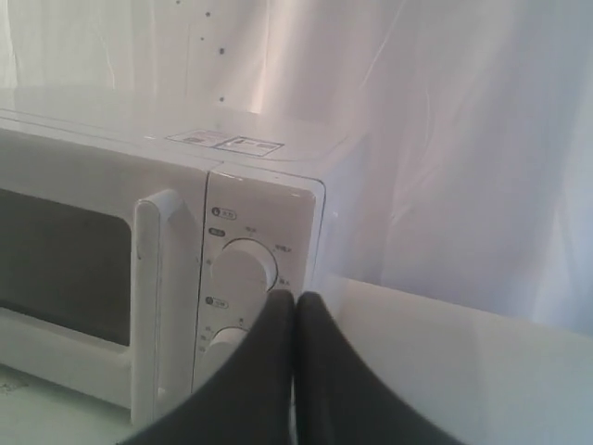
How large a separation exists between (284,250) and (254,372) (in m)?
0.24

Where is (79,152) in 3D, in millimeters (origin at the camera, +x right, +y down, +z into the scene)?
(-164, -38, 350)

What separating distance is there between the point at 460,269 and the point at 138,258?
58.1cm

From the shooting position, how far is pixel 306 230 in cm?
31.1

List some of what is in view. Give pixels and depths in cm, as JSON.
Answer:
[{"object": "white curtain", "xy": [445, 139], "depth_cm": 70.1}]

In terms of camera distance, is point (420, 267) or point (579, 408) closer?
point (579, 408)

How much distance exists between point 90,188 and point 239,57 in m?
0.49

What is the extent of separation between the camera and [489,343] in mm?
619

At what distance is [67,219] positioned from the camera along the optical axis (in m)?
0.38

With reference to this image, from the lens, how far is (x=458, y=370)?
0.56 metres

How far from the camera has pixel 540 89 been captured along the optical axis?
0.64m

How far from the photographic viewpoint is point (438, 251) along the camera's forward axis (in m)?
0.76

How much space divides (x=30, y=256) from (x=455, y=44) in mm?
596

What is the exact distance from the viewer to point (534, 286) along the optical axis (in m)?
0.72

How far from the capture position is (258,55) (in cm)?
77.0

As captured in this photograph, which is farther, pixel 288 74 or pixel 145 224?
pixel 288 74

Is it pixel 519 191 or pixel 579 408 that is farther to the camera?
pixel 519 191

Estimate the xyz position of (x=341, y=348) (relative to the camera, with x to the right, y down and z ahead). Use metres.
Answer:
(0.009, 0.027, 0.085)
